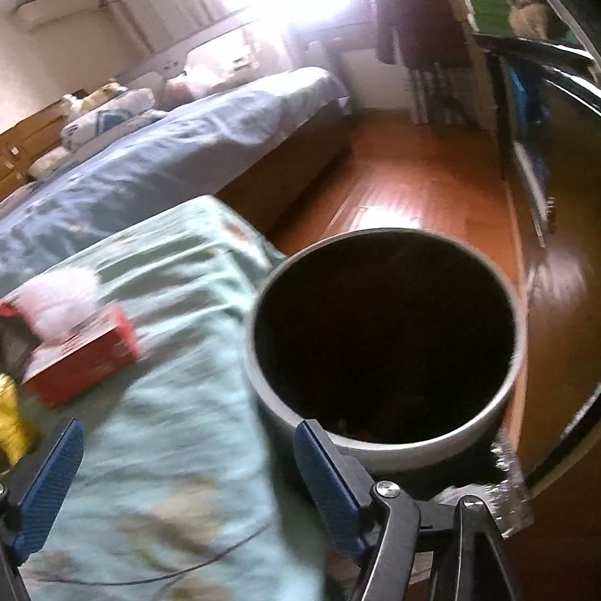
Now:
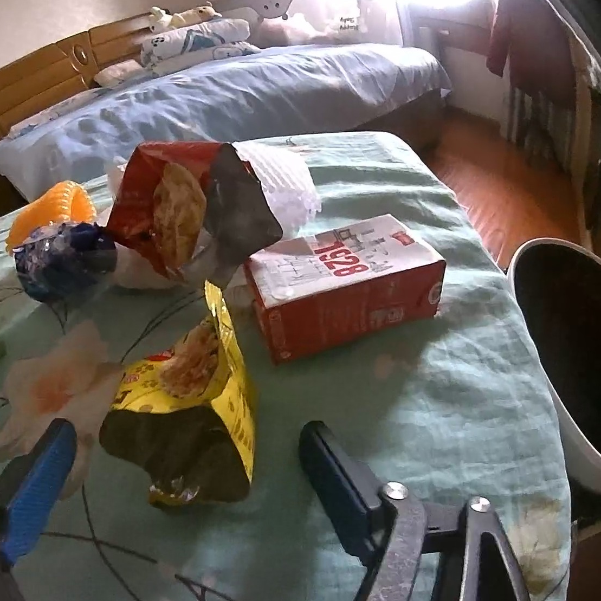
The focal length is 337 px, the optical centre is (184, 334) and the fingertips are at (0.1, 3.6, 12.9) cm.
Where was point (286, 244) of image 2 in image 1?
[53, 340]
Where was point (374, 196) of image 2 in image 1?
[145, 275]
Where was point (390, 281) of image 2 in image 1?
[84, 351]
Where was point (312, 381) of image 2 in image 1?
[67, 415]
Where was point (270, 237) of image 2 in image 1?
[37, 342]
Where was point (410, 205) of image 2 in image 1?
[168, 273]
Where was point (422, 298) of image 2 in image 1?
[111, 355]
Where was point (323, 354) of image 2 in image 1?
[76, 398]
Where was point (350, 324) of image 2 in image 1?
[78, 379]
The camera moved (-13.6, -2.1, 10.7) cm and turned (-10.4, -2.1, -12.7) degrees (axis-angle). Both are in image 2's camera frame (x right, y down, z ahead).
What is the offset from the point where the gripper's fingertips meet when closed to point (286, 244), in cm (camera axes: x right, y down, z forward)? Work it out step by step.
Match in image 1: (53, 340)
Lens distortion: too large to triangulate
Estimated depth ~ 14.5 cm
Right of the camera ~ 4.6 cm
Down from the camera ~ -4.1 cm
Offset = (right, down, depth) - fingertips = (4.6, -4.1, 14.5) - (0.1, 3.6, 12.9) = (4.5, -7.7, 1.6) cm
Between the fingers? no
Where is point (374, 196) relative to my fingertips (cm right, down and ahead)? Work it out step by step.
Match in image 1: (145, 275)
Lens distortion: too large to triangulate
Estimated depth ~ 18.9 cm
Right of the camera ~ 13.0 cm
Down from the camera ~ -9.4 cm
Offset = (right, down, depth) - fingertips = (13.0, -9.4, 18.9) - (0.1, 3.6, 12.9) = (12.9, -13.0, 6.0) cm
Between the fingers? no
